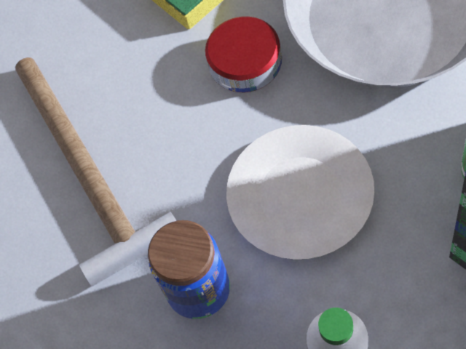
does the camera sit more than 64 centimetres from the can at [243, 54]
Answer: yes
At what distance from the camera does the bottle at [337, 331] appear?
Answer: roughly 85.0 centimetres
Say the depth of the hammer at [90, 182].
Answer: roughly 107.0 centimetres
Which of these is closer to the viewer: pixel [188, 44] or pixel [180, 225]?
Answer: pixel [180, 225]
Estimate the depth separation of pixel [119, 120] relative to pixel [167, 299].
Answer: roughly 14.7 centimetres
